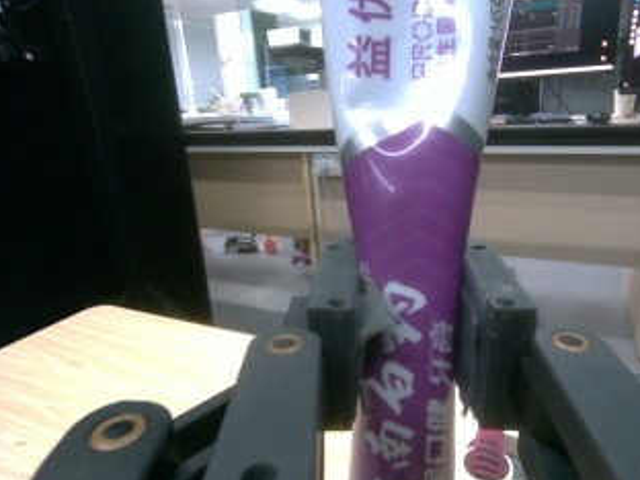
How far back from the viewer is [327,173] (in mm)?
1633

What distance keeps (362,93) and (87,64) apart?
1.452 metres

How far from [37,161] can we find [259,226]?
2.606 feet

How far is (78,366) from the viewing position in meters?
0.490

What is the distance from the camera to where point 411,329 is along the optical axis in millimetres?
81

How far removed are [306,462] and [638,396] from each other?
0.138 feet

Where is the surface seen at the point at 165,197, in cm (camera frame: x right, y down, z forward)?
(-46.4, -12.7, 140.1)

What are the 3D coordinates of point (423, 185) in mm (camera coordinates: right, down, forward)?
(19, -10, 79)

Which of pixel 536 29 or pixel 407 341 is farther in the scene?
pixel 536 29

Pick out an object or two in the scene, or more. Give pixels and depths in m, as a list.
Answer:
- tube [411, 202]: 0.079 m

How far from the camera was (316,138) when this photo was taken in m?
1.097

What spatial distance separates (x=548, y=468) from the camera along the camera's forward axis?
0.060m

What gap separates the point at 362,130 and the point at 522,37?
1.763 m

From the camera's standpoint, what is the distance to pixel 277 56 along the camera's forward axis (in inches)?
187.66

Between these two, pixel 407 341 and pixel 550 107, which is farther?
pixel 550 107

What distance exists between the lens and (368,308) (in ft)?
0.270

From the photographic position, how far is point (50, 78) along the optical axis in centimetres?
132.3

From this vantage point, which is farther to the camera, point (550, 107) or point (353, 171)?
point (550, 107)
